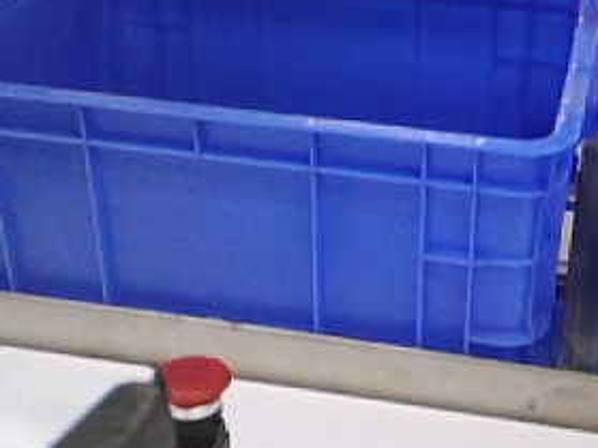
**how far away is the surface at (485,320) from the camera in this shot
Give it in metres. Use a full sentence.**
Looking through the camera, the surface at (485,320) is about 0.615m away.

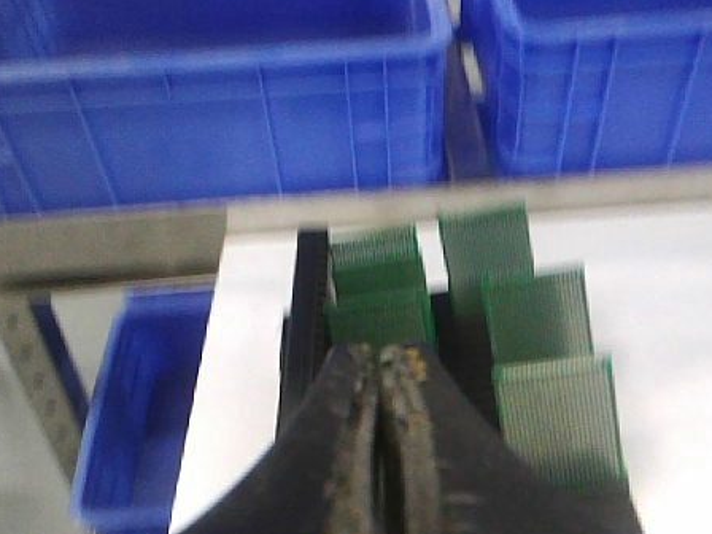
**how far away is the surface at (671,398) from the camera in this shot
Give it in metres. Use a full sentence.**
Looking through the camera, the surface at (671,398) is about 0.505m away.

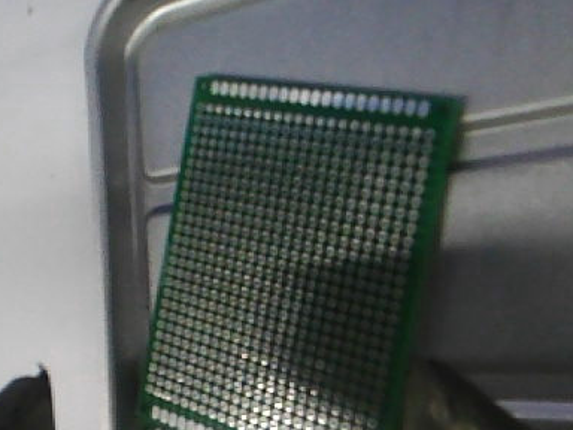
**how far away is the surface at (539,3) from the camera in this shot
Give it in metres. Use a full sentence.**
Looking through the camera, the surface at (539,3) is about 0.138m away.

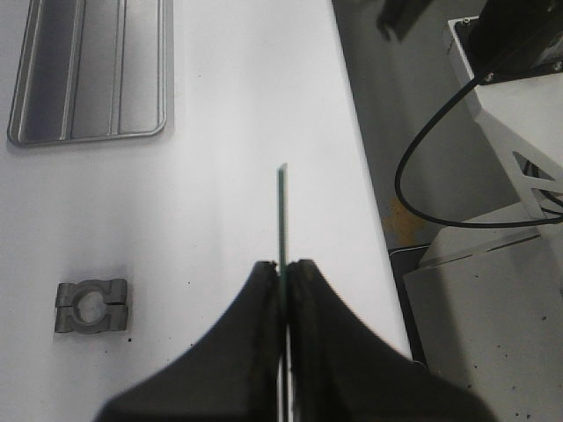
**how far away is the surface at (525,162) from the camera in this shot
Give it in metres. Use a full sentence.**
Looking through the camera, the surface at (525,162) is about 0.472m away.

